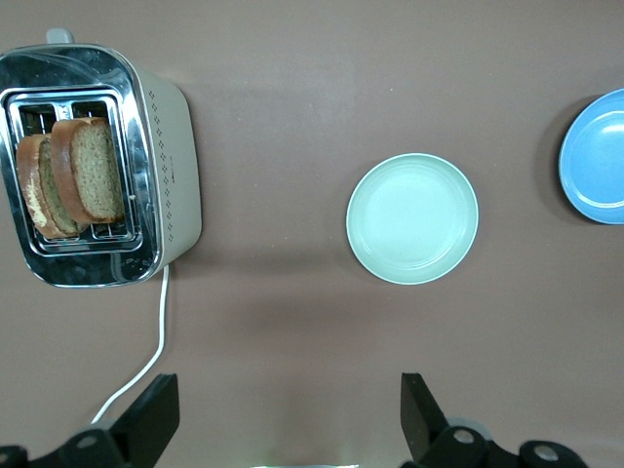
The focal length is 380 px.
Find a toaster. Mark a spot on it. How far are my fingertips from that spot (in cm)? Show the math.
Where the fingertips would meet: at (291, 381), depth ≈ 16.4 cm
Toaster: at (57, 80), depth ≈ 36.7 cm
Forward = object depth - fingertip depth = 36.7 - 16.4 = 20.3 cm
Right of the fingertips ≈ -24.3 cm
Down from the fingertips ≈ -21.7 cm
Distance = √(forward² + right² + down²) = √(20.3² + (-24.3)² + (-21.7)²) = 38.4 cm
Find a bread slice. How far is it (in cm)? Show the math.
Pixel: (85, 170)
Edges: (76, 119), (94, 222)
Span in the image = √((94 - 76)² + (222 - 119)²) = 105 px
Actual span ≈ 9.9 cm
Depth = focal length × actual span / span in the image = 380 × 9.9 / 105 = 35.8 cm
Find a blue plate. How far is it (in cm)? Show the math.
Pixel: (592, 148)
Edges: (591, 104), (591, 218)
Span in the image = 218 - 104 = 114 px
Actual span ≈ 16.7 cm
Depth = focal length × actual span / span in the image = 380 × 16.7 / 114 = 55.7 cm
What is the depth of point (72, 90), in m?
0.370
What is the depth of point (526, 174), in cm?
57.6
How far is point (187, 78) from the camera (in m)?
0.541
